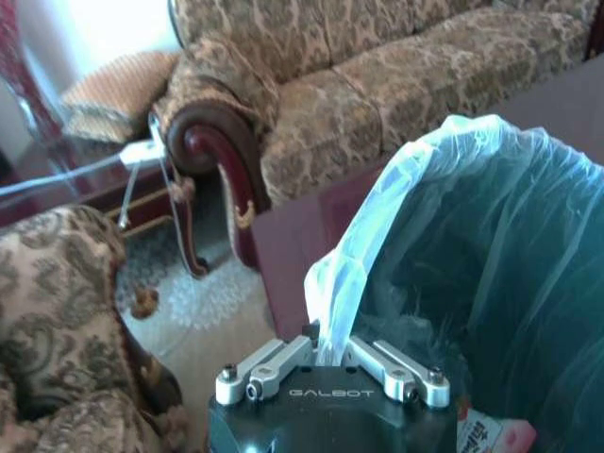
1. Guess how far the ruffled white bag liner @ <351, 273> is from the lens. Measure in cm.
Roughly 18.9 cm
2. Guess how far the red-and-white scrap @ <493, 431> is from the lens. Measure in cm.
Roughly 28.1 cm
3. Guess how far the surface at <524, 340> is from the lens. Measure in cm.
Roughly 29.4 cm
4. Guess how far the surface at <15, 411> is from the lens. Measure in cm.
Roughly 61.8 cm
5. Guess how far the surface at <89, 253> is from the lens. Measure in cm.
Roughly 70.1 cm
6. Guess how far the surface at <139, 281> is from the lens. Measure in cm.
Roughly 159.9 cm
